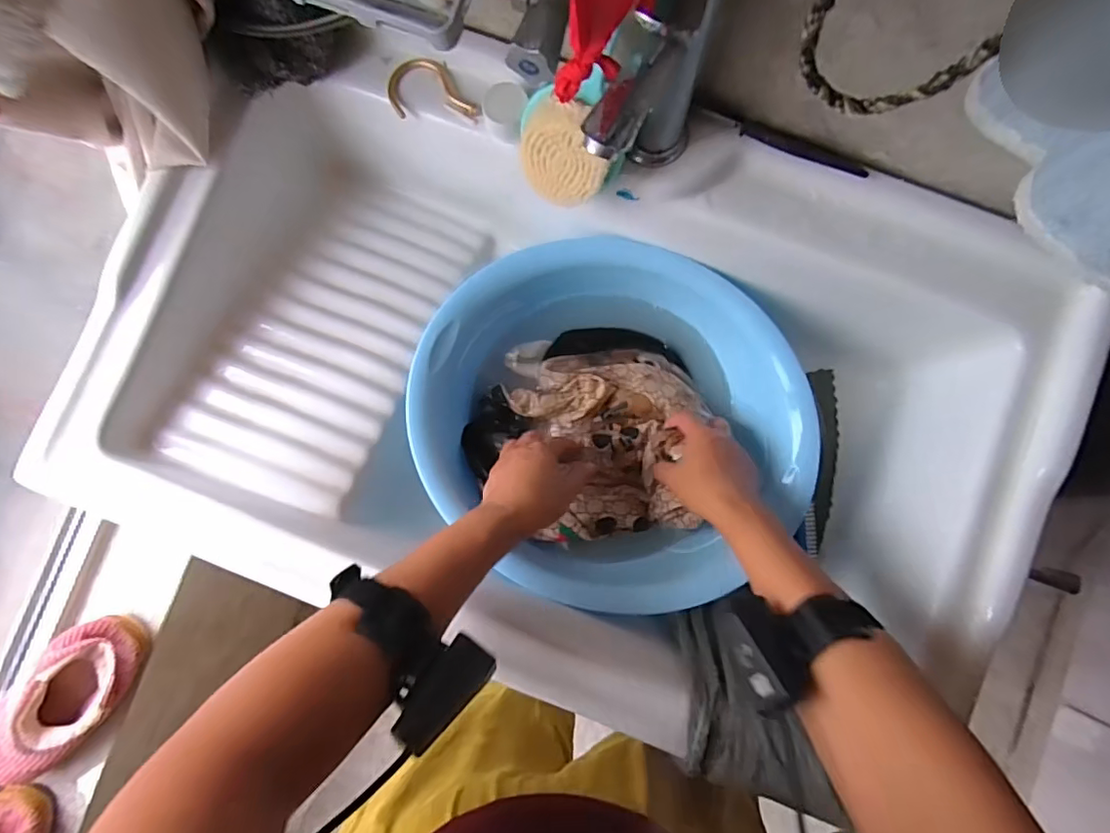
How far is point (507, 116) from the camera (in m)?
0.455
